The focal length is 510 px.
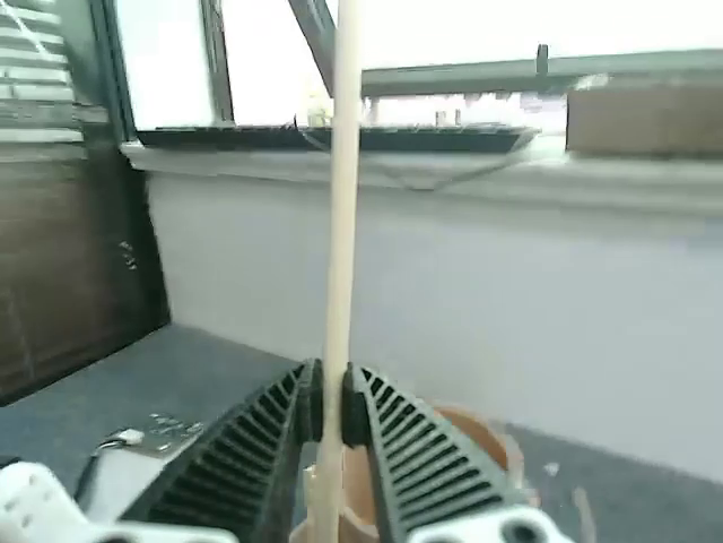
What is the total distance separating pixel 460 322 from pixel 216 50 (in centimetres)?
50.6

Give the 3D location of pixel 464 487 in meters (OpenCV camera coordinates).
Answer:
(0.015, 0.036, 0.085)

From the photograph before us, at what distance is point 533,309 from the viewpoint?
451 mm

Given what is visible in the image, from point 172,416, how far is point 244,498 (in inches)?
19.76

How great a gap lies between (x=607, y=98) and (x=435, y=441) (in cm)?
33.4

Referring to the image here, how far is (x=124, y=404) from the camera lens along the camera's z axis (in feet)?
1.834

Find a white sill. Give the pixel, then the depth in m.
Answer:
[508, 169], 0.403 m

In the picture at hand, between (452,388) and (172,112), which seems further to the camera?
(172,112)

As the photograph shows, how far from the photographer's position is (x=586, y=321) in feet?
1.415

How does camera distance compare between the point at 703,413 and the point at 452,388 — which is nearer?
the point at 703,413

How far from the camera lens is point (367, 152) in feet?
1.518

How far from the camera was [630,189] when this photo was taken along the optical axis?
0.369 metres

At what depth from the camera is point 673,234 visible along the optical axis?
14.77 inches

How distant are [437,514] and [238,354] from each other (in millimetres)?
600

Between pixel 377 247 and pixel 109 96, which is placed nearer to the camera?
pixel 377 247

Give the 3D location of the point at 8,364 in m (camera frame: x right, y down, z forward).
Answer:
(-0.421, 0.106, 0.586)

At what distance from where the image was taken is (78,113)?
615 mm

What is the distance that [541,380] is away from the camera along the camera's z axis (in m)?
0.470
